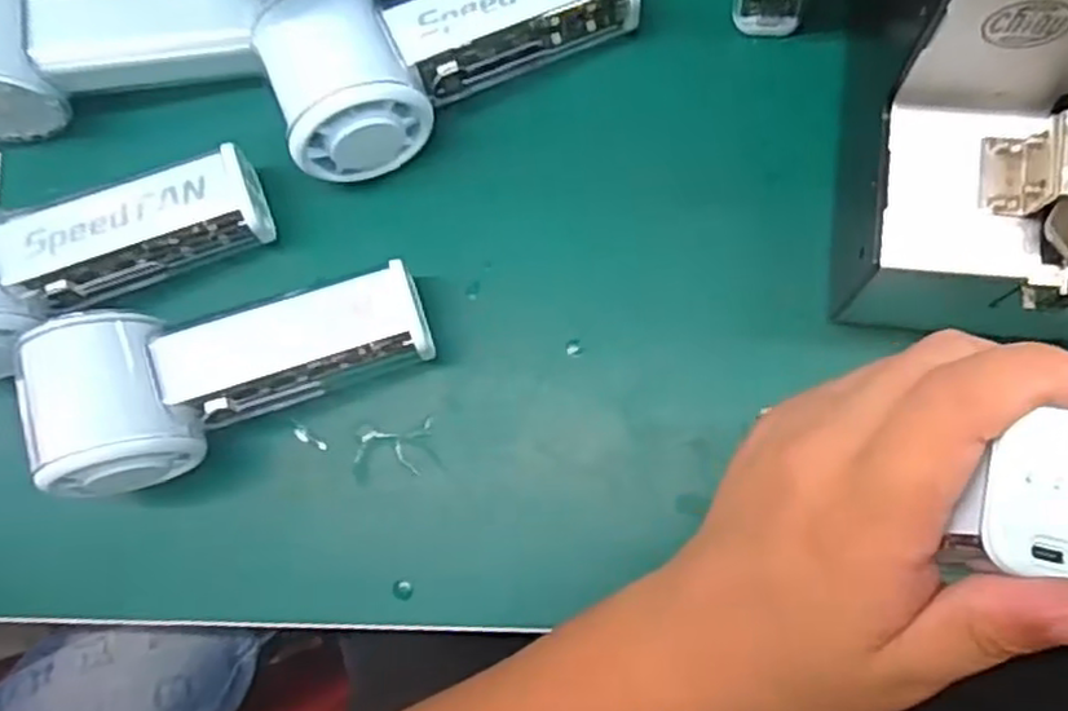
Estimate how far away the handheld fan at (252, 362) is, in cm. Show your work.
Endpoints: (20, 418), (434, 347)
True size ≈ 16.7 cm
Size in pixels = √((434 - 20)² + (418 - 347)²) = 420 px
Focal length ≈ 830 px
Depth = focal length · true size / size in pixels = 830 · 16.7 / 420 = 33.0 cm
